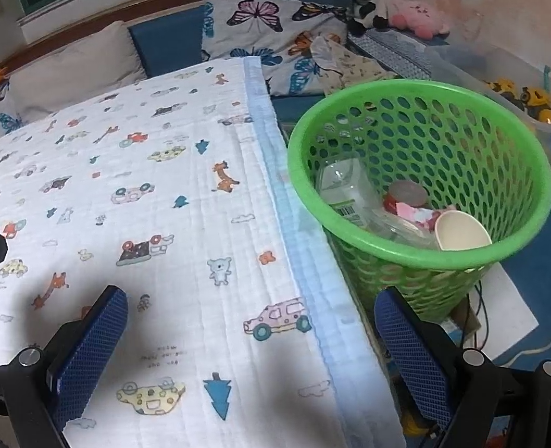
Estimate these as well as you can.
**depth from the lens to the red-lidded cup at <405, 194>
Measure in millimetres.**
Approximately 393 millimetres.

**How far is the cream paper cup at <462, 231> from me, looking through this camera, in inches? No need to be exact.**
I'd estimate 12 inches.

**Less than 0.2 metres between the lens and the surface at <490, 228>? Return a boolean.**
false

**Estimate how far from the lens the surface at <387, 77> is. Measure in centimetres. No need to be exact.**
The camera is 98 centimetres from the surface at <387, 77>.

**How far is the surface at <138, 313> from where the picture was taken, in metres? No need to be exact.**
Maybe 0.23 metres.

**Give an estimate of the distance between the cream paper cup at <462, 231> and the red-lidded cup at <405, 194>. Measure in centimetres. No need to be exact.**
About 11 centimetres apart.

